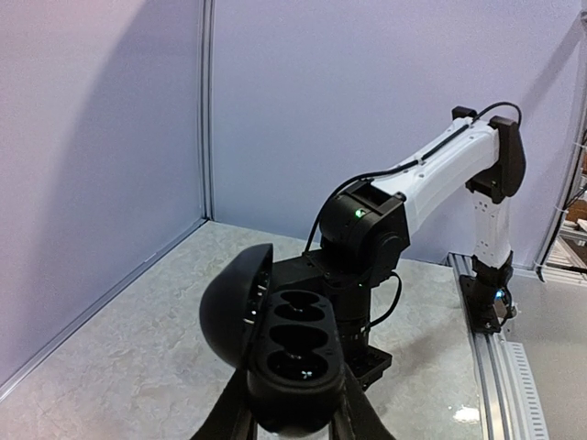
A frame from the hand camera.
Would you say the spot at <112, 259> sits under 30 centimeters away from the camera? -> Nope
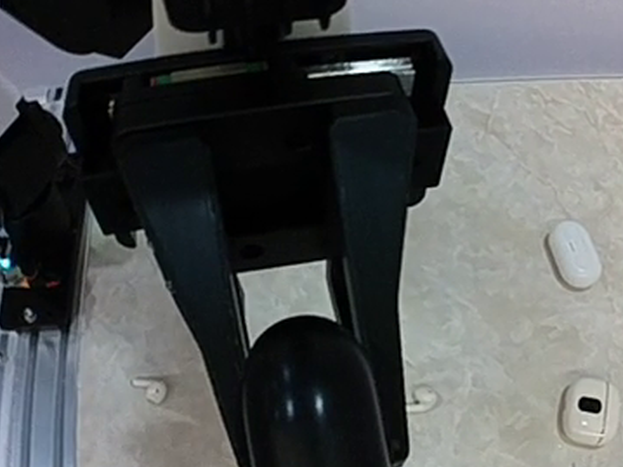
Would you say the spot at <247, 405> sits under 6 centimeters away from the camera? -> Nope
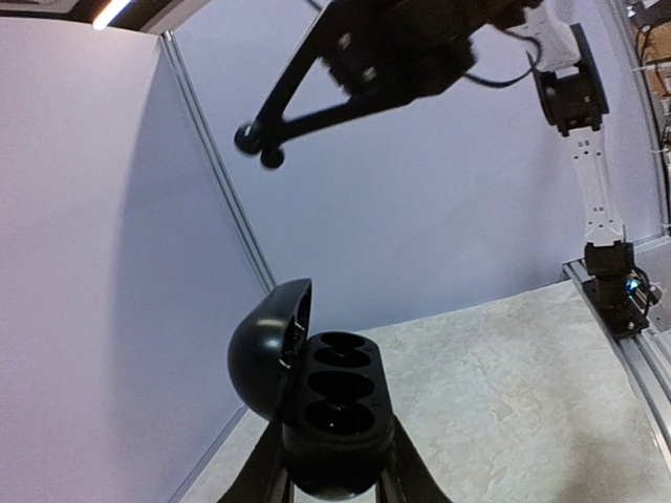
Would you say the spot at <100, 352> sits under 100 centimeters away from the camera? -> Yep
